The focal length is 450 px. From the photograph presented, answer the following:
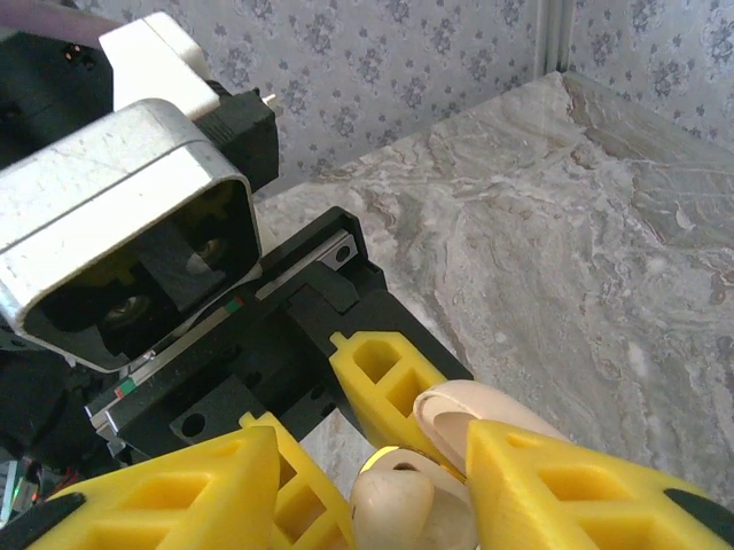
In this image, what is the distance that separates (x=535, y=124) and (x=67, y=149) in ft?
2.115

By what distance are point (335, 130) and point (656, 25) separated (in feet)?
1.428

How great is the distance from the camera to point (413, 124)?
0.722 metres

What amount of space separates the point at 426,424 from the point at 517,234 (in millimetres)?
432

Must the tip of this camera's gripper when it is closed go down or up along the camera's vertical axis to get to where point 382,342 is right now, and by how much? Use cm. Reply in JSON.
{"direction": "up", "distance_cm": 1.8}

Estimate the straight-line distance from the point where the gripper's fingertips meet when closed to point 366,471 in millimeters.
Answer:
9

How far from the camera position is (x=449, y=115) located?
738mm

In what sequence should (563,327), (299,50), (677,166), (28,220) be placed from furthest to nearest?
(299,50) → (677,166) → (563,327) → (28,220)

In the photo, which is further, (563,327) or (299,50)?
(299,50)

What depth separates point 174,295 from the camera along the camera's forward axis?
0.297ft

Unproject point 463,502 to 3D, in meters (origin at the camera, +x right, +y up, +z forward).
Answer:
(0.020, -0.048, 0.093)

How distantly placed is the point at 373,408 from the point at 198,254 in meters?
0.056

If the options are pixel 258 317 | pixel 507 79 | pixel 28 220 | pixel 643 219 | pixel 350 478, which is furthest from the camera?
pixel 507 79

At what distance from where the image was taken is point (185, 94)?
91 mm

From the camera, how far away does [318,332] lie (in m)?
0.120

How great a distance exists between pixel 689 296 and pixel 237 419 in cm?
44.3

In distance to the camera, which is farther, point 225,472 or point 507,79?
point 507,79

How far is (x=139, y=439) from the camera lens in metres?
0.113

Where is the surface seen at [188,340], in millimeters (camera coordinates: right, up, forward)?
(-50, -18, 123)

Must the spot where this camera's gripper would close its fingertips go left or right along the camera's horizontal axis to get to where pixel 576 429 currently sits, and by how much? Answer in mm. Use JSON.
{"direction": "right", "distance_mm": 166}

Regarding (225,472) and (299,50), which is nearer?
(225,472)

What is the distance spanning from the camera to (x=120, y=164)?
0.229 ft

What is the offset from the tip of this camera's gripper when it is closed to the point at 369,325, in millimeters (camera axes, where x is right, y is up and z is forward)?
(-1, 22, 28)

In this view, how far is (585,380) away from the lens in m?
0.380

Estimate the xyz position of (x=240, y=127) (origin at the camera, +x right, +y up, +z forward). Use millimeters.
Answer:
(-25, 29, 88)

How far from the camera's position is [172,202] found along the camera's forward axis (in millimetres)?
69

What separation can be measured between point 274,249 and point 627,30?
66.4cm
